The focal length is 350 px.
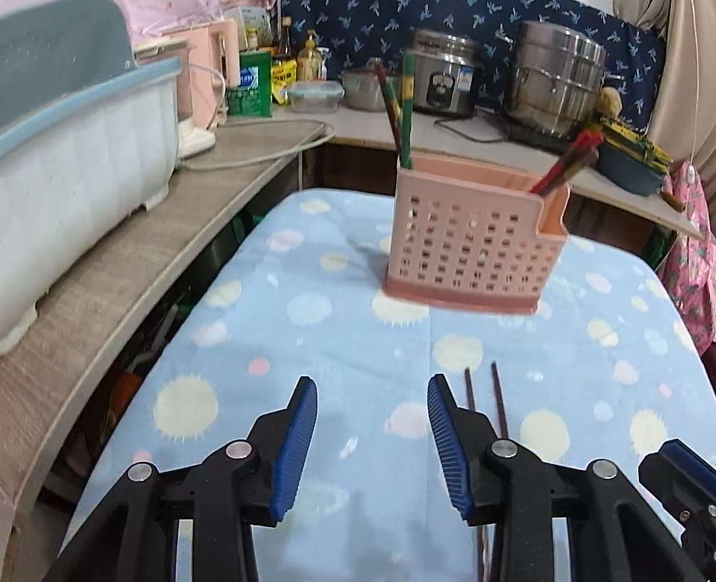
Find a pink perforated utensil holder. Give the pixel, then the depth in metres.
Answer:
[474, 244], 0.318 metres

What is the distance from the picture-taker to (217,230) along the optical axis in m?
0.38

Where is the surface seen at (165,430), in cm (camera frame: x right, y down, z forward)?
(-16.4, 11.7, 24.4)

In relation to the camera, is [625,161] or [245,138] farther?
[625,161]

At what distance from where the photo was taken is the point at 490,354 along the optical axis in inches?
12.63

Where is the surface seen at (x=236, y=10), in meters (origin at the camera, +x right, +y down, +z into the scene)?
(-0.400, -0.898, 0.782)

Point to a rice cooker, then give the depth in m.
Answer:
(446, 76), 0.805 m

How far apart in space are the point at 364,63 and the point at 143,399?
128.7 cm

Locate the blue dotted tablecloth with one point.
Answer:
(359, 356)

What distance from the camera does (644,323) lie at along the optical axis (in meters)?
0.36

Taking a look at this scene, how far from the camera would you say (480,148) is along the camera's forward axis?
0.72 m

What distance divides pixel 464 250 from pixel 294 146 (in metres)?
0.38

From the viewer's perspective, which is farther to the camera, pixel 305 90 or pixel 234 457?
pixel 305 90

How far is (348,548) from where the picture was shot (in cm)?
19.0

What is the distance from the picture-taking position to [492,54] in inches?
36.91

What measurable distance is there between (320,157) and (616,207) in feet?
2.68

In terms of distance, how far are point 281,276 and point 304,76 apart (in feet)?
2.88

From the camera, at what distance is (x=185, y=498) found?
6.2 cm

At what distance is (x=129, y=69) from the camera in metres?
0.34

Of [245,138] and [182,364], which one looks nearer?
[182,364]

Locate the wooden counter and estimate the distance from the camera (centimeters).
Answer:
[106,289], 27.3 centimeters
